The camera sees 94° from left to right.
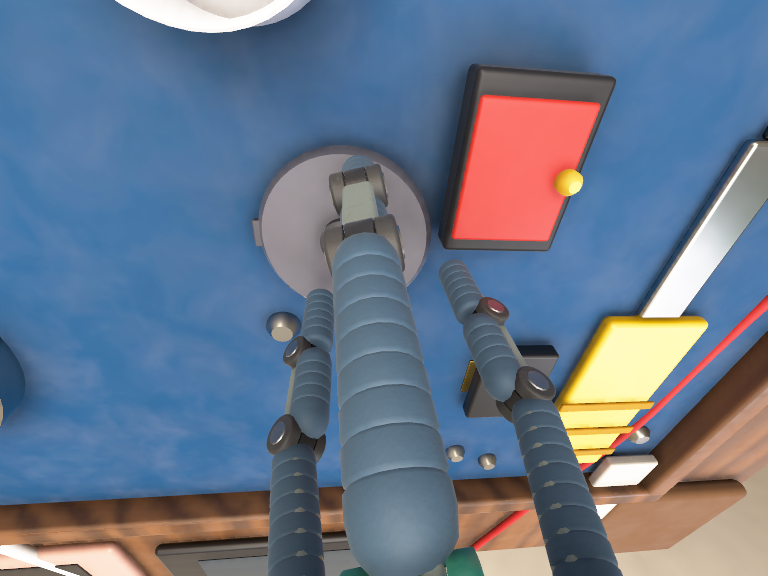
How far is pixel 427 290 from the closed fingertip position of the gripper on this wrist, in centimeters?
7.9

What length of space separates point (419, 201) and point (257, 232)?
0.092m

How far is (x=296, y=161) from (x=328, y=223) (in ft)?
0.115

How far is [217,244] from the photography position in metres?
0.212

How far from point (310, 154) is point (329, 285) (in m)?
0.075

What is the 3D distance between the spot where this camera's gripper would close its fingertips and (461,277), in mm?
41

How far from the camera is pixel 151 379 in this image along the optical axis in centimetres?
27.5

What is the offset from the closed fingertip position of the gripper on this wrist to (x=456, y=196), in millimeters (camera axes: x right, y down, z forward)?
(39, -36, 8)

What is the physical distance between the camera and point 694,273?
0.814 feet

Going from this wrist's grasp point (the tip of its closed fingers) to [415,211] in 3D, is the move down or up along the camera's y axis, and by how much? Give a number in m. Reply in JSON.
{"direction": "up", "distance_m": 0.030}

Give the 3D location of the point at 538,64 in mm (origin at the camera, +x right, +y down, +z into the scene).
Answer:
(74, -107, 171)

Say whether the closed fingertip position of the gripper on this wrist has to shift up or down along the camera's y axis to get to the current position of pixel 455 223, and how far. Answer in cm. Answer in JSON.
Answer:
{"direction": "up", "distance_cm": 2.3}

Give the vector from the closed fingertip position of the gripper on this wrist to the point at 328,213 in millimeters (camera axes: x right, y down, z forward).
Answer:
(-28, -29, 17)

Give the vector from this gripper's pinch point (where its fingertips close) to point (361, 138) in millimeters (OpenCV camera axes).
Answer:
(-10, -66, 8)

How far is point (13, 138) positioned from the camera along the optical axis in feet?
0.557

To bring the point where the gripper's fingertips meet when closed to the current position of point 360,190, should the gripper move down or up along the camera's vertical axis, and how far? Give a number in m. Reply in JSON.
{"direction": "up", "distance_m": 0.019}

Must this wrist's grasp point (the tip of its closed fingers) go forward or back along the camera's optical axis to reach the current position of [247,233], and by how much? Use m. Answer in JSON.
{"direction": "forward", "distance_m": 0.034}

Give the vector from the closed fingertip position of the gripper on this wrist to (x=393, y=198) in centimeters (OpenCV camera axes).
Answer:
(0.7, -3.6, 1.3)

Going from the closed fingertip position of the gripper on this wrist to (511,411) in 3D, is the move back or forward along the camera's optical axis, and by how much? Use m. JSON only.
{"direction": "back", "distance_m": 0.045}

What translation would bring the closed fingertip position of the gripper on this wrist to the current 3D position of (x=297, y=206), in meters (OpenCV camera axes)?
(-0.044, -0.032, 0.015)
